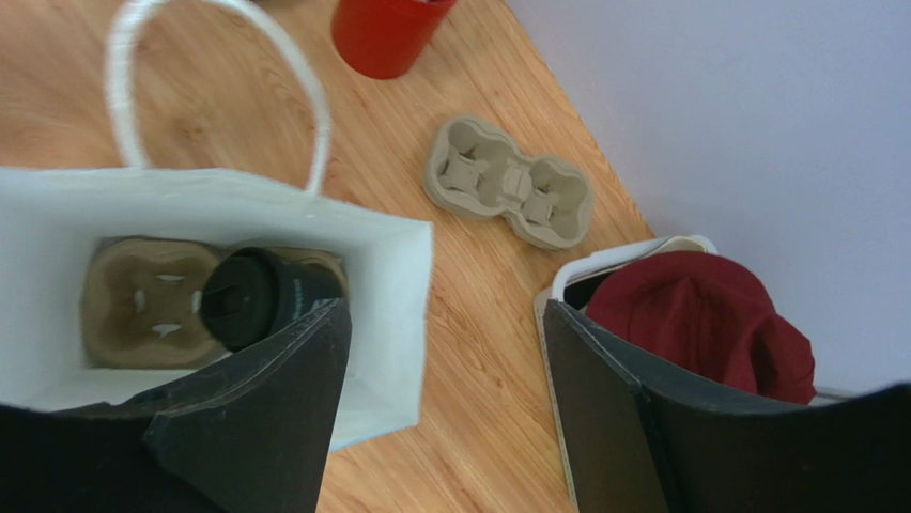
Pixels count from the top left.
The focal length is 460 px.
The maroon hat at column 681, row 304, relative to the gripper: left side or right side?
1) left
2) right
2) right
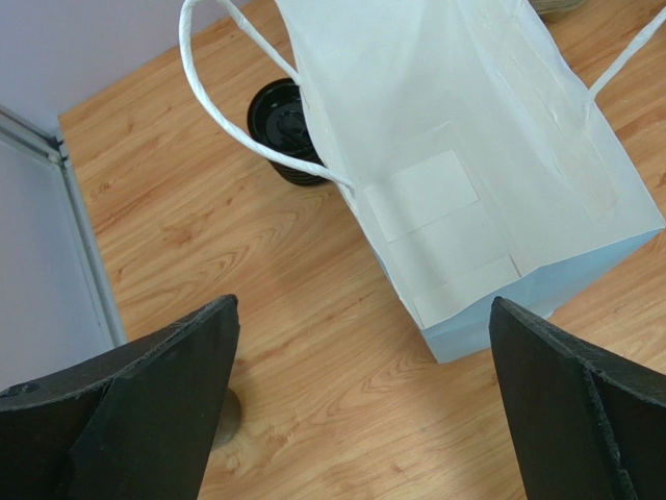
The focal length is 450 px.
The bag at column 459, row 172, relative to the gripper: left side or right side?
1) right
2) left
1) right
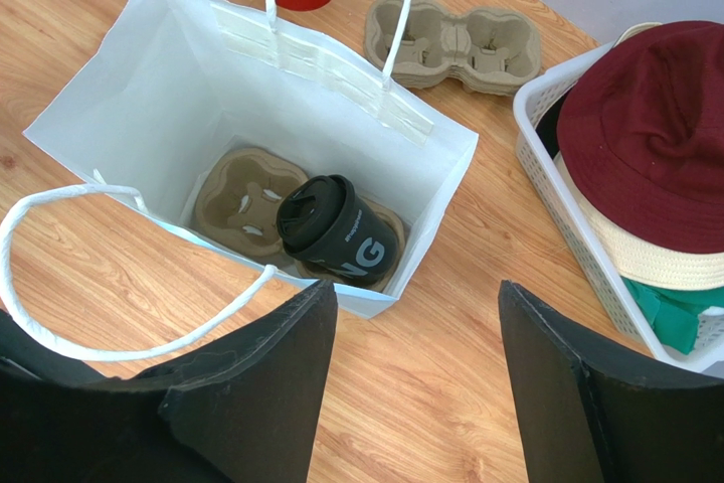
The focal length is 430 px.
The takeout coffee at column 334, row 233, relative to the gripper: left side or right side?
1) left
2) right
1) left
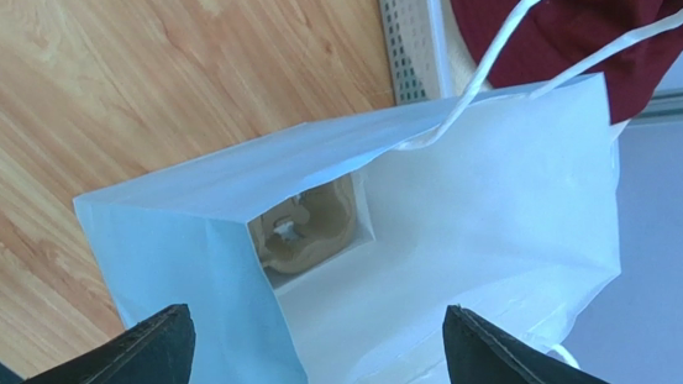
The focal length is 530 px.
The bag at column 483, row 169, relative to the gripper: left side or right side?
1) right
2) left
1) right
